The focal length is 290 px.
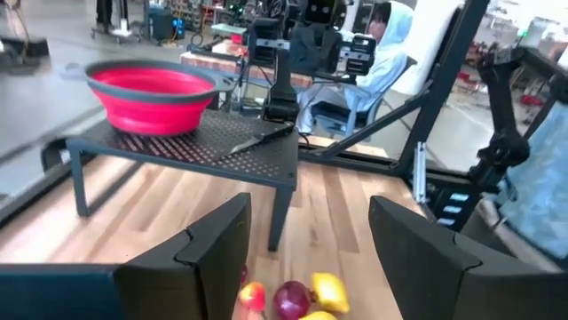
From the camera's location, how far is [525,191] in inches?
85.84

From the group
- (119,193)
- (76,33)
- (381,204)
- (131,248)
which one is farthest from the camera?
(76,33)

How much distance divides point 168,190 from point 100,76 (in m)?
0.228

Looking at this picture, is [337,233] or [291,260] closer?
[291,260]

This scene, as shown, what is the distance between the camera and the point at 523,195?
7.224 feet

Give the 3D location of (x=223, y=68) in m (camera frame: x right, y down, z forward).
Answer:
(-0.362, -0.545, 1.661)

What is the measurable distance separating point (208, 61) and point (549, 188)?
2.441 metres

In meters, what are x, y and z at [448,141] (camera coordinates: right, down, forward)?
(2.184, -0.273, 3.830)

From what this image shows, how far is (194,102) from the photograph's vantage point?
1.372ft

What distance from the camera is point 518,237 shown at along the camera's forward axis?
2.161m

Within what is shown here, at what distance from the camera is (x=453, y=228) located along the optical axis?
84.5 centimetres

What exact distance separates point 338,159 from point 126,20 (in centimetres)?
521.5

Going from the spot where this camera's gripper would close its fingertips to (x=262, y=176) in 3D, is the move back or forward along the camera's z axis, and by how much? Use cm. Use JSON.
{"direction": "forward", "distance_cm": 29.6}

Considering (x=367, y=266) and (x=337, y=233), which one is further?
(x=337, y=233)

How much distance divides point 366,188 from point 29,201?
0.655 metres

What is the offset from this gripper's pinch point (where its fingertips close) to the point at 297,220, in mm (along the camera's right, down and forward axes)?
(13, 93, 443)

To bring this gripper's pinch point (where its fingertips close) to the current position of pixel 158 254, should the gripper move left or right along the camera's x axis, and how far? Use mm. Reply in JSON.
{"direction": "left", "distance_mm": 39}

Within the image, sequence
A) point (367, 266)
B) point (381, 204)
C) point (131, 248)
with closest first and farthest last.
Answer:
point (381, 204), point (131, 248), point (367, 266)

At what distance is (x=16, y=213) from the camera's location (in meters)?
0.427

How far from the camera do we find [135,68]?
49.9 cm

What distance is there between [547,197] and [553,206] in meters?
0.074

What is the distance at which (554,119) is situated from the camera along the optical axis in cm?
202.7

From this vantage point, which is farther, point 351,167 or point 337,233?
point 351,167

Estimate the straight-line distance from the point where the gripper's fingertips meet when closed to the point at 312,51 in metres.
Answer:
0.353

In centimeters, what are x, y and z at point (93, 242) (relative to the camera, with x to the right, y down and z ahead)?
(-28.2, 11.7, 41.8)

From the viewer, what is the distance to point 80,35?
5036 mm

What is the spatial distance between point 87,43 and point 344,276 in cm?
542.9
